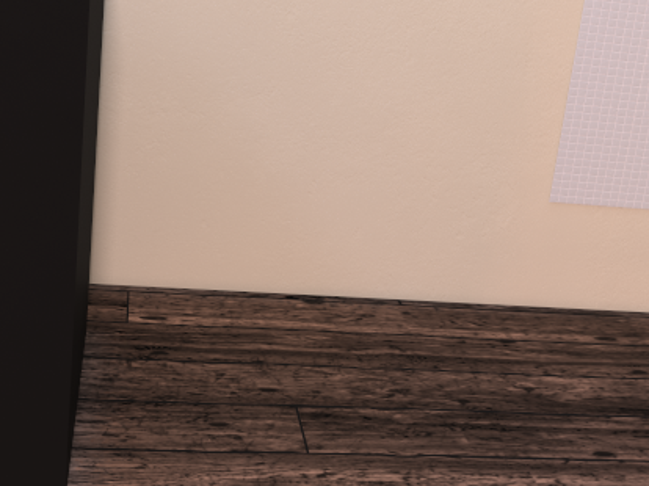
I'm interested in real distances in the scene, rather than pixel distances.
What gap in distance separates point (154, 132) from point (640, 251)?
1.16m

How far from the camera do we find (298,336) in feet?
9.58

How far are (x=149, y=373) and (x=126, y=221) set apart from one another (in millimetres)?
550

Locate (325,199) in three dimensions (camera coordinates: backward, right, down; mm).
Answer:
(-3132, 4, -95)

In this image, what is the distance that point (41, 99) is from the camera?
1882 millimetres

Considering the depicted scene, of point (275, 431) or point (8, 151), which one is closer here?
point (8, 151)

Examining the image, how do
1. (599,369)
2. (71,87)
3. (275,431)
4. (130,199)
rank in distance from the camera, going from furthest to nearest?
(130,199)
(599,369)
(275,431)
(71,87)

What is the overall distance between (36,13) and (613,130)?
5.43ft

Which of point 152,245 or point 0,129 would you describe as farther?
point 152,245

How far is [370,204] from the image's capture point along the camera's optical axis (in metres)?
3.15

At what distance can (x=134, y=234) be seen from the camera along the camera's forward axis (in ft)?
10.2

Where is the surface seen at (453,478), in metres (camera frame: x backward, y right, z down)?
(-2.30, 0.21, 0.39)

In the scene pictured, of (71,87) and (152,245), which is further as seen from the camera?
(152,245)

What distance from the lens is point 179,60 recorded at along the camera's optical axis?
3.00m

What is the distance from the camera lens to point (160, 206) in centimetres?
310

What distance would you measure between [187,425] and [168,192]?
0.79 metres

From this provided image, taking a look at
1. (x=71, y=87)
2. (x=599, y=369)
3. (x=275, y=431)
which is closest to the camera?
(x=71, y=87)

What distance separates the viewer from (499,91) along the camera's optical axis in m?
3.10

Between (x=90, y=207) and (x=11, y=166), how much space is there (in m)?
0.62

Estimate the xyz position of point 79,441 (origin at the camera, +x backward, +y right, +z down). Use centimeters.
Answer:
(-233, -40, 33)

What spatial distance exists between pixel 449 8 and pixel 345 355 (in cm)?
79

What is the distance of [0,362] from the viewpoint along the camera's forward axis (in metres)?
2.00

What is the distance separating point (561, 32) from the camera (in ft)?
10.1
